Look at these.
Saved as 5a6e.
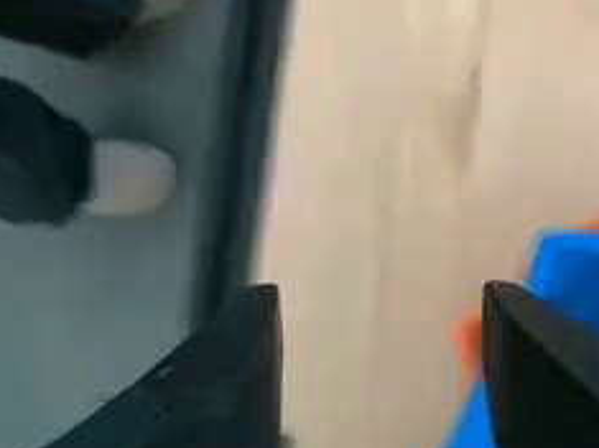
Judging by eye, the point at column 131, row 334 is 1.25m from the camera.
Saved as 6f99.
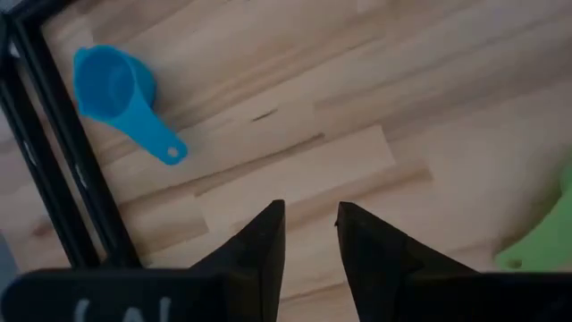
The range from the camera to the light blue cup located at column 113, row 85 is 0.31m.
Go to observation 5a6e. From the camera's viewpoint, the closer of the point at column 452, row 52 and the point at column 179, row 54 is the point at column 452, row 52.
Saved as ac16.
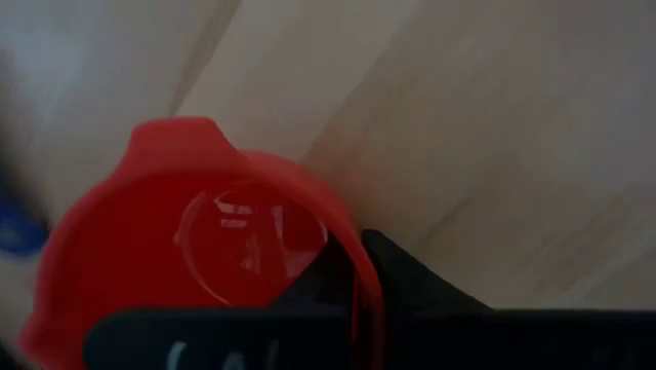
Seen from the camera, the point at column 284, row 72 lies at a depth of 0.11m.
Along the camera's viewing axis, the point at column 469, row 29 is 0.09m out.
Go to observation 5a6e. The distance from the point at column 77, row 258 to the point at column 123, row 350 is 0.16m.
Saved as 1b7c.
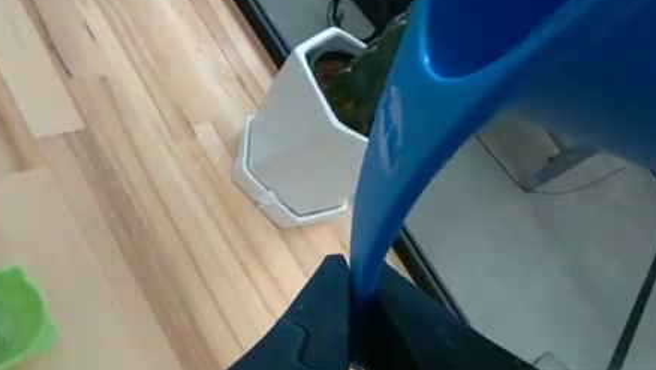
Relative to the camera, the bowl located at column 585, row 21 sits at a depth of 0.06m.
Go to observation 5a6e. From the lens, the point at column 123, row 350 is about 1.25m away.
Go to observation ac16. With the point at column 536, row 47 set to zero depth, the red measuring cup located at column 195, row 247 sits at 0.03m.
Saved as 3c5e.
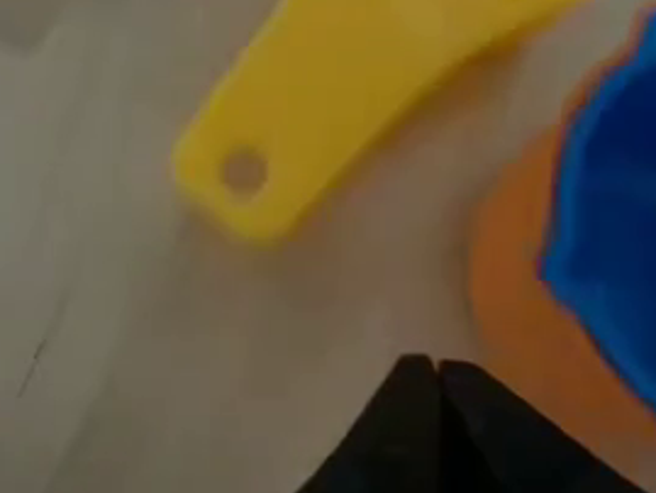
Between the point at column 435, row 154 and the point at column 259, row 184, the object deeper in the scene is the point at column 435, row 154.
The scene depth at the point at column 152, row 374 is 0.17m.
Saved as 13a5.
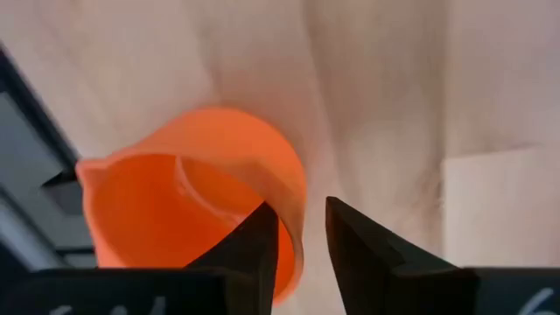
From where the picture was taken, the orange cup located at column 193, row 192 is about 0.15m away.
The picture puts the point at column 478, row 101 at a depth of 0.11m.
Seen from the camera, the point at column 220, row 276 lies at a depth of 0.03m.
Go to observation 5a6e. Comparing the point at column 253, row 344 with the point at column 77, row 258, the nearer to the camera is the point at column 253, row 344.
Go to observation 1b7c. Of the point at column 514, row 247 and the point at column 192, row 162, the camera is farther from the point at column 514, row 247.
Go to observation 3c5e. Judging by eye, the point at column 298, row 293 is 0.18m from the camera.
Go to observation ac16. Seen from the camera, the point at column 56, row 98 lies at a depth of 0.13m.
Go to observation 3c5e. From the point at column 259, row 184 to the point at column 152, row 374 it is 0.05m.
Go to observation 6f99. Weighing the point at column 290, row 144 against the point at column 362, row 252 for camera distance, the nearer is the point at column 362, row 252.
